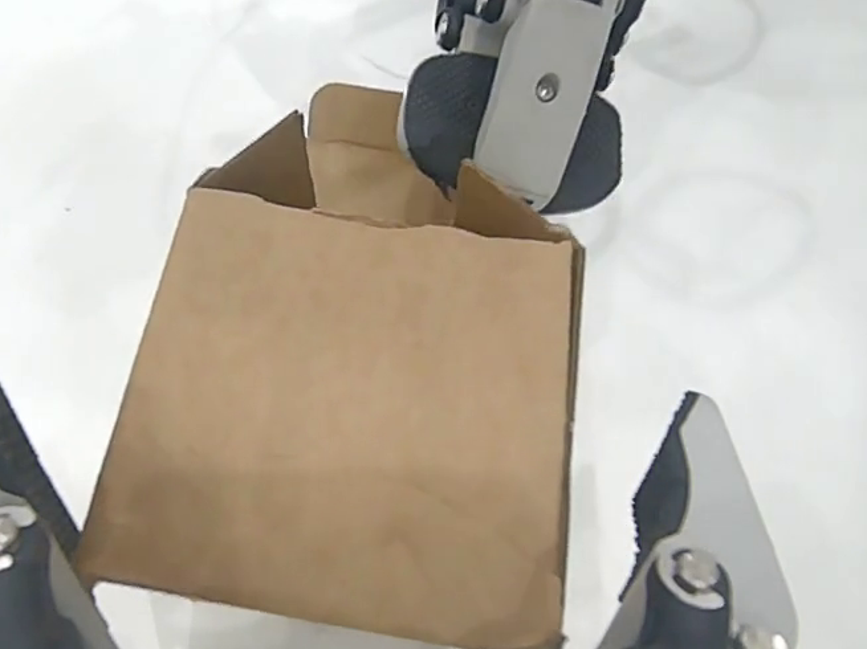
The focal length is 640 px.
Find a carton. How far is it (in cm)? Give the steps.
Pixel: (342, 435)
Endpoints: (147, 321), (573, 396)
Apparent size = √((573 - 147)² + (396 - 321)²) = 433 px
Physical size ≈ 8.0 cm
Depth = focal length × physical size / apparent size = 640 × 8.0 / 433 = 11.8 cm
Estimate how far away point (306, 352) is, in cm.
11.4
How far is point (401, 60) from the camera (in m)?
0.254
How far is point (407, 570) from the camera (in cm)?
10.0
